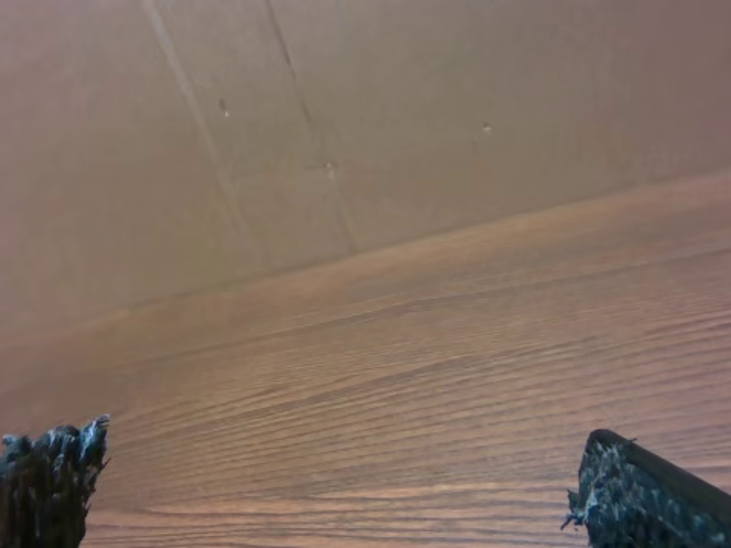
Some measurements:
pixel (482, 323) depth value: 0.436m
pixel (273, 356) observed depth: 0.495m
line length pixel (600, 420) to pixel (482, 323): 0.142m
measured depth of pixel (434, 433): 0.342m
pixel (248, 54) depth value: 0.566m
